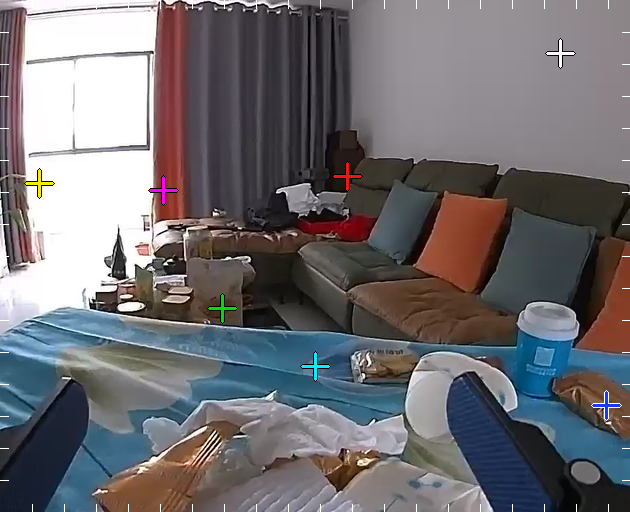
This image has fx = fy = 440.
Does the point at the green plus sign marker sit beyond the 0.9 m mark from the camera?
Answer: Yep.
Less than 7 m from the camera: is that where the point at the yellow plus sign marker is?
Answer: Yep.
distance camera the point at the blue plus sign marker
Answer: Somewhere near 0.30 m.
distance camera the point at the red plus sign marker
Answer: I'd estimate 3.68 m.
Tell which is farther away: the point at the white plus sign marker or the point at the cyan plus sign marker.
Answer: The point at the white plus sign marker is further.
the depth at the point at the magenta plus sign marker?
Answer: It's about 3.57 m away.
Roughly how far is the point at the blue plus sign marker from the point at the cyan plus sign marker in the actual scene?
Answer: About 0.28 m, straight-line.
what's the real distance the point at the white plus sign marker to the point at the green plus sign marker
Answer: Just about 1.86 m.
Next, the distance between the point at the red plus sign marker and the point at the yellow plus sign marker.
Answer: ~2.76 m
